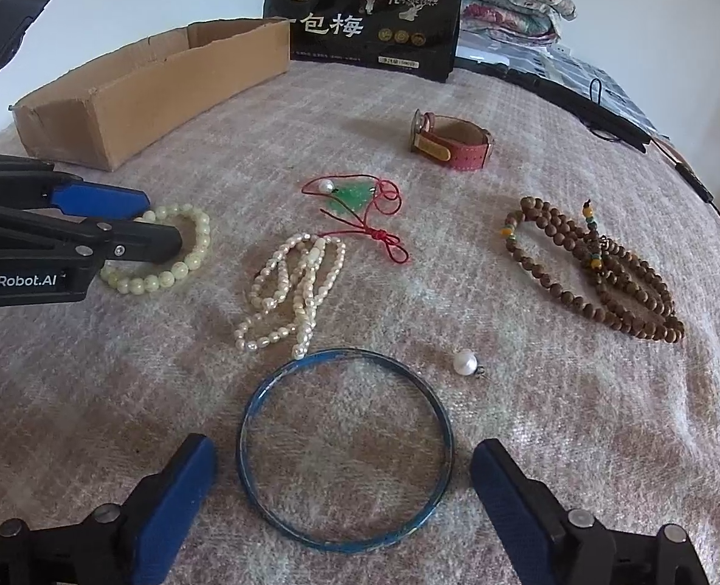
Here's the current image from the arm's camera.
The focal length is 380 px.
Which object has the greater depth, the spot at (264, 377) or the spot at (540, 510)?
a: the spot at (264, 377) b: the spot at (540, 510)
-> a
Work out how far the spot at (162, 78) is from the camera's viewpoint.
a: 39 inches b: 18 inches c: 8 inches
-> c
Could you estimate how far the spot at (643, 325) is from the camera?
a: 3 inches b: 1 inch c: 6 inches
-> c
